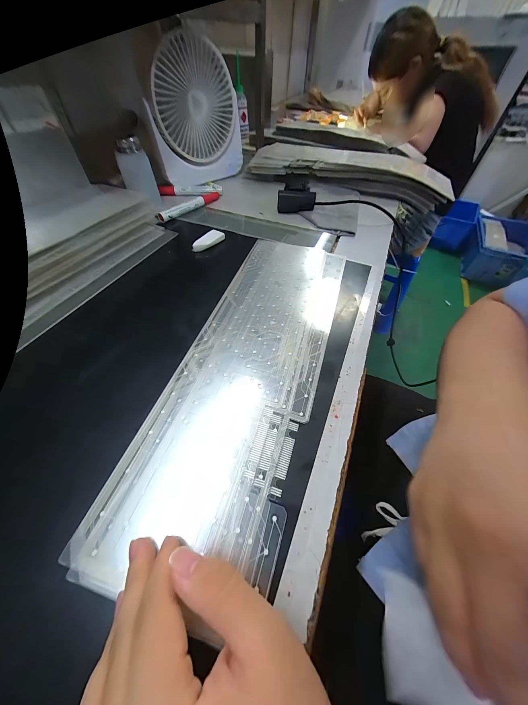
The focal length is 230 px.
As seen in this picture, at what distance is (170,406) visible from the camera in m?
0.209

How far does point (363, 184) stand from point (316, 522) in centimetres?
60.8

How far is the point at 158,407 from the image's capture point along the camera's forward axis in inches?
8.26

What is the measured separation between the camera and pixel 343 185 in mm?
500

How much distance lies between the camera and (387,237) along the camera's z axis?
403 mm

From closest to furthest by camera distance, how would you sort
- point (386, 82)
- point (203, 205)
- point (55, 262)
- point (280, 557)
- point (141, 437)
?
point (280, 557) → point (141, 437) → point (55, 262) → point (203, 205) → point (386, 82)

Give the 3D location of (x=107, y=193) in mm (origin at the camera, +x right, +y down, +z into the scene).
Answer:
(-264, -268, 392)

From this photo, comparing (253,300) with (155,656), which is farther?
(253,300)

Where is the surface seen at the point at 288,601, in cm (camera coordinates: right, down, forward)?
(1.5, 14.9, 13.9)

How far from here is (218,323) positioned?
0.271 meters

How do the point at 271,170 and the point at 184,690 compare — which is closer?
the point at 184,690

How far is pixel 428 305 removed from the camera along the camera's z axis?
1741mm

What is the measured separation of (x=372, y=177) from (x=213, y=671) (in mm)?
681

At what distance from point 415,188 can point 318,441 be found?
0.566 m

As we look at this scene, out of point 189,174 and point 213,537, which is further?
point 189,174

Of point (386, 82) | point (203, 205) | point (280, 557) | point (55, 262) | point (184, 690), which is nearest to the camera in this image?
point (184, 690)

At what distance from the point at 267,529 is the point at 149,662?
0.268 feet

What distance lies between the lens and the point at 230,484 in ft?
0.568

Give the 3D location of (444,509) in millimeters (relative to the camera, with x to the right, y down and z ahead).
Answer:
(101, 87, 129)

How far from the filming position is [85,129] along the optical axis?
49.1 centimetres

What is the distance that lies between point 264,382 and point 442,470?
0.470 ft

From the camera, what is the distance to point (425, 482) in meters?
0.148

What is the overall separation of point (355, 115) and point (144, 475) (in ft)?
4.657
